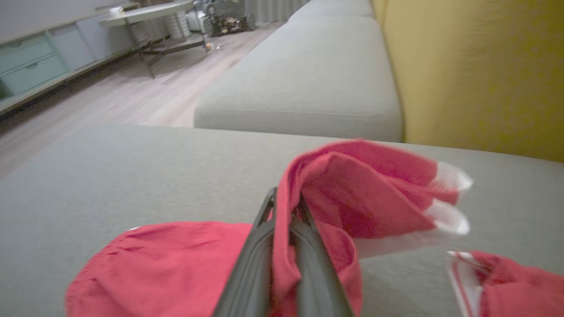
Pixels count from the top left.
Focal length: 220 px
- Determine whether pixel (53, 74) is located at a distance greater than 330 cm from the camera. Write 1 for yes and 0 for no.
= 0
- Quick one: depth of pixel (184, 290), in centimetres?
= 18.1
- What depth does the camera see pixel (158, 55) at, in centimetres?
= 212.9
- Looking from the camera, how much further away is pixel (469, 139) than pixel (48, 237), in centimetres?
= 14.1
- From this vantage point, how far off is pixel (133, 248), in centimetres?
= 20.6
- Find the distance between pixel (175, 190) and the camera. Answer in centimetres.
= 29.4
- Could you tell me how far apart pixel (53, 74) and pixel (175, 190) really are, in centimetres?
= 227.9
